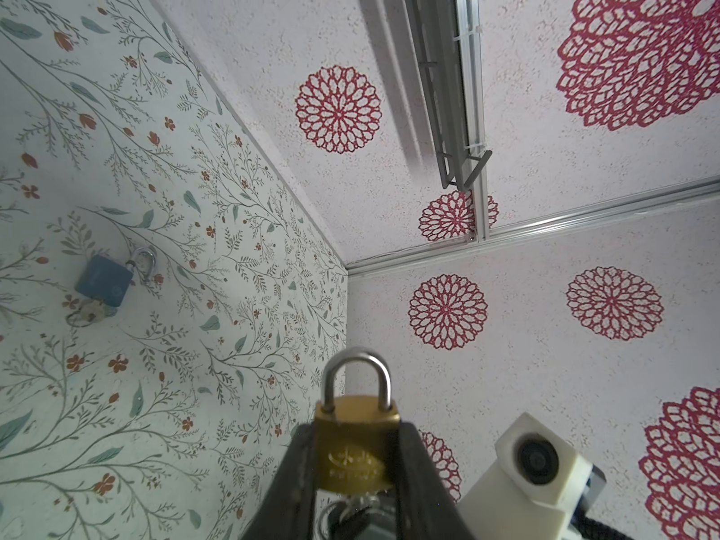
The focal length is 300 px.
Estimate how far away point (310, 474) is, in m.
0.069
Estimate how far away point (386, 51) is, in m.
0.511
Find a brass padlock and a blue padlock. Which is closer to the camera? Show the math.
Brass padlock: at (355, 420), depth ≈ 8.3 cm
Blue padlock: at (103, 284), depth ≈ 28.6 cm
Depths: 8.3 < 28.6
Closer to the camera: brass padlock
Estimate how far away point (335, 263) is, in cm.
86.1
